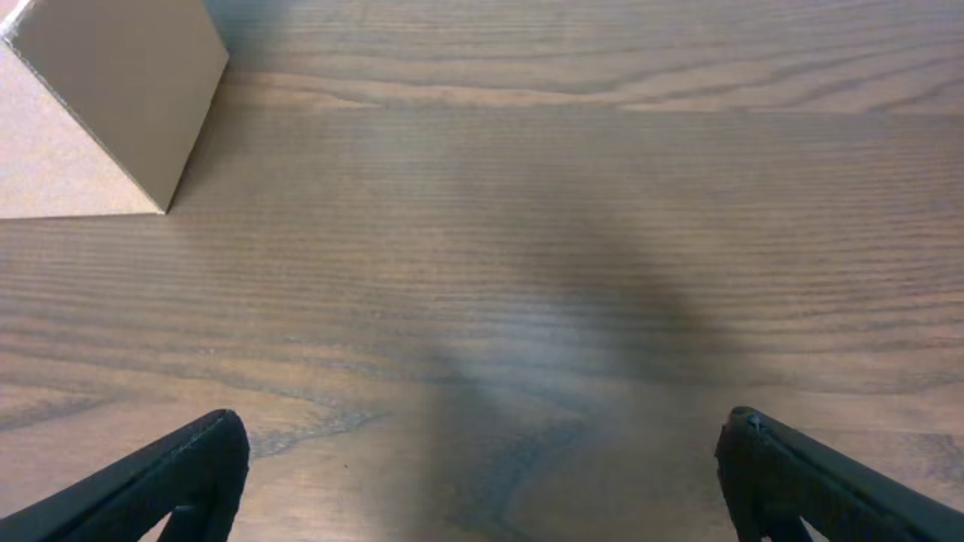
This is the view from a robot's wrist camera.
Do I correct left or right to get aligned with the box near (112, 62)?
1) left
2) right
1
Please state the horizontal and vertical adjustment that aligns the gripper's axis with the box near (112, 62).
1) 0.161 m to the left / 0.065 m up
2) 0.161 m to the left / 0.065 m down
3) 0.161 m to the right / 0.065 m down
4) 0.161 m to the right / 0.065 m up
1
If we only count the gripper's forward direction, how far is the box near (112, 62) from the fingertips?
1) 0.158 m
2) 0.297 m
1
